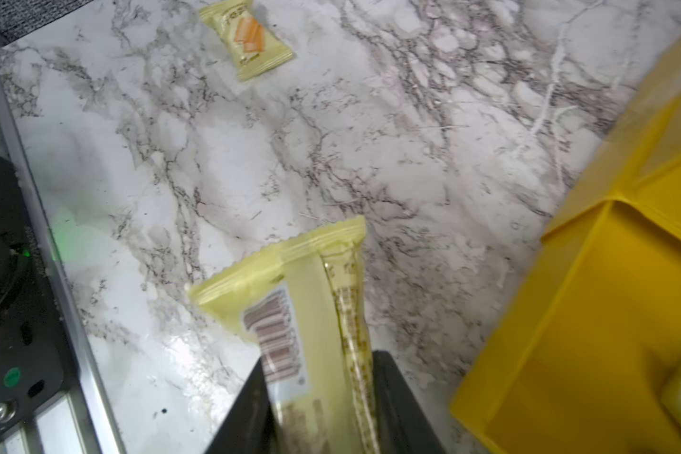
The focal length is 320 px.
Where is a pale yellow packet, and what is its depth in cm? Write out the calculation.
Pixel: (258, 52)
Edges: (224, 0), (268, 69)
Span in the image = √((268 - 224)² + (69 - 0)²) = 82 px
Physical span ≈ 7.8 cm
Depth = focal length × physical span / span in the image = 320 × 7.8 / 82 = 30.4 cm
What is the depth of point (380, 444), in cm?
7.4
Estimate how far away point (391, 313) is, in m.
0.214
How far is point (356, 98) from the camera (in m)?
0.289
